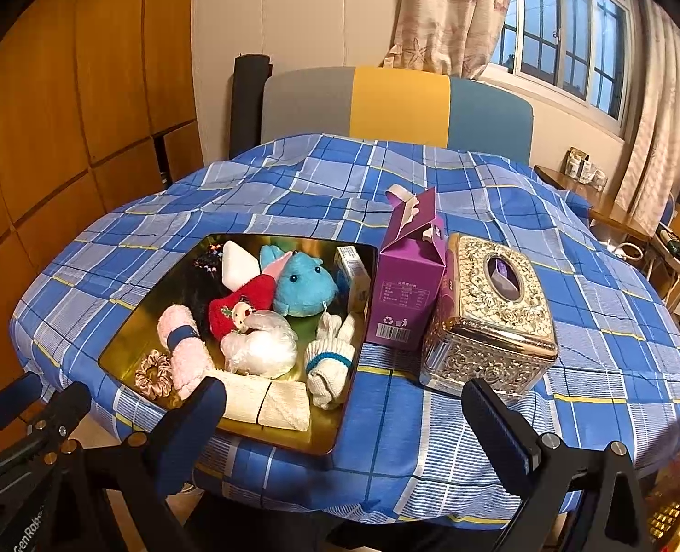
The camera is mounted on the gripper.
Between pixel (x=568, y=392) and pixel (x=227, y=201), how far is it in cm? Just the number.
76.2
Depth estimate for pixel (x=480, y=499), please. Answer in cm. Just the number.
17.5
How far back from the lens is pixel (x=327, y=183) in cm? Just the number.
71.1
